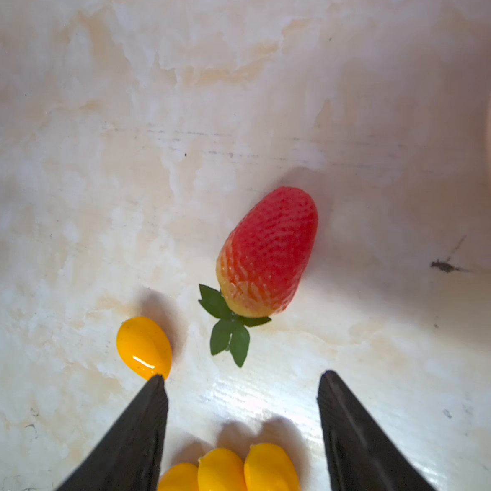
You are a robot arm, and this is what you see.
Q1. are your jaws right of the yellow-orange tomato located at column 143, row 343?
(1) No
(2) Yes
A1. 2

Q2. Robot gripper question: is the strawberry located at column 263, row 259 within 1.1 inches of the fingertips in a straight line?
(1) Yes
(2) No
A2. 2

Q3. For the yellow-orange tomato located at column 143, row 343 to reach the strawberry located at column 263, row 259, which vertical direction in the image does it need to move?
(1) up
(2) down
A3. 1

